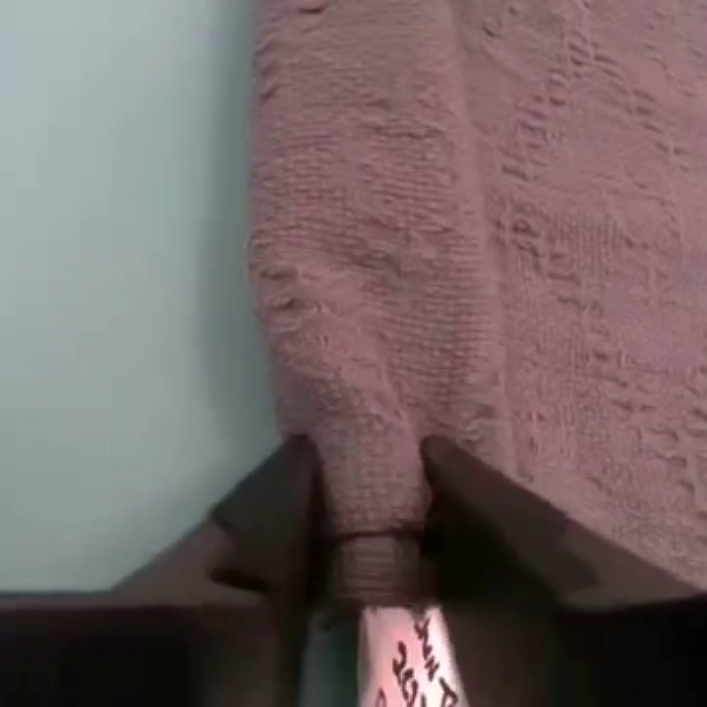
If you counted objects on each side of the photo's vertical midline, which side's count, left or right, would include the fabric at x=588, y=238?
Answer: right
If the fabric at x=588, y=238 were slid straight up to the top edge of the photo, would it still be in the left half?
Answer: no
